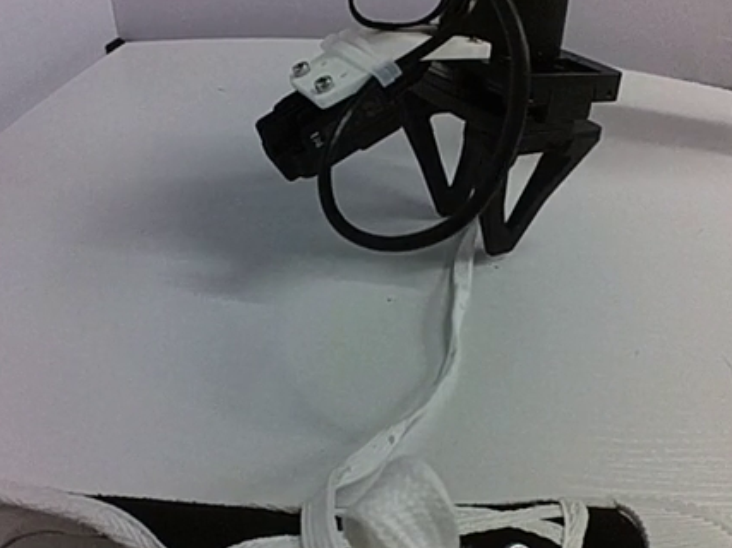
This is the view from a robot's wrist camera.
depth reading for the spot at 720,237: 304 mm
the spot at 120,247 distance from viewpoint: 314 mm
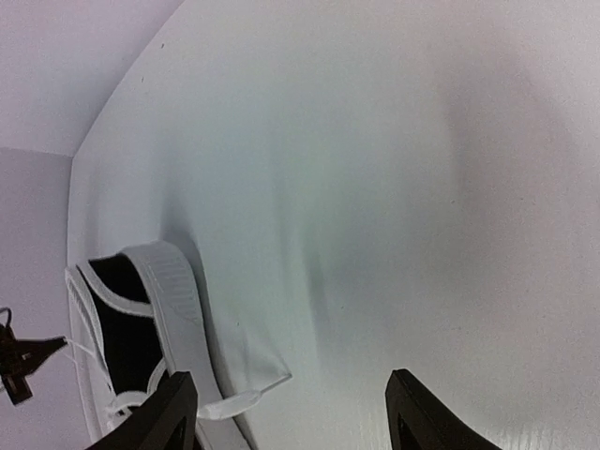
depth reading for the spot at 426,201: 122 mm
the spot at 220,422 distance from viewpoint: 179 mm
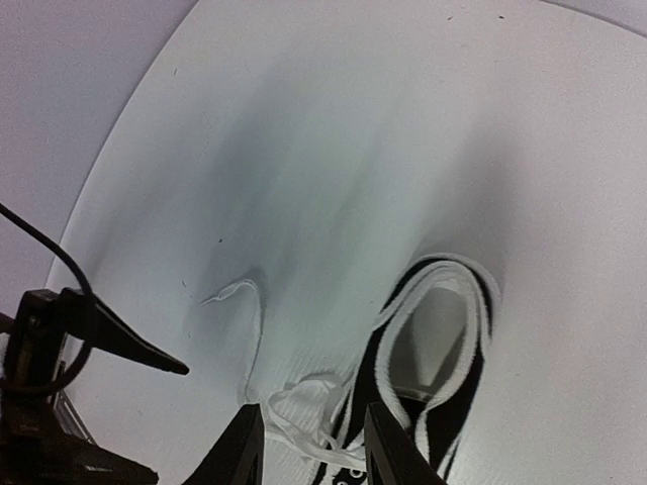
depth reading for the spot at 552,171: 222 mm
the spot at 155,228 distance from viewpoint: 377 mm
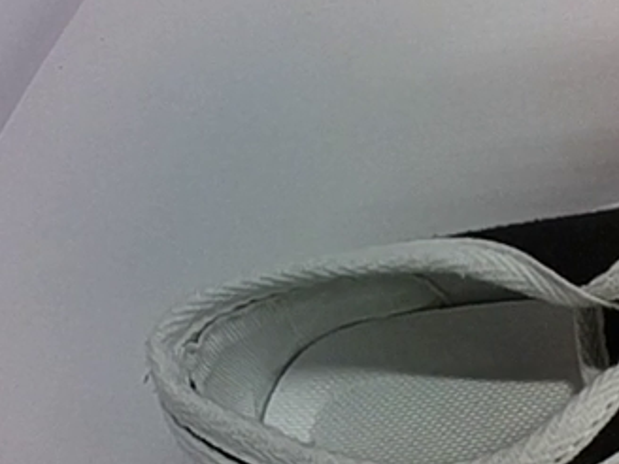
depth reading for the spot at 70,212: 313 mm
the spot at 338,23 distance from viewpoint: 300 mm
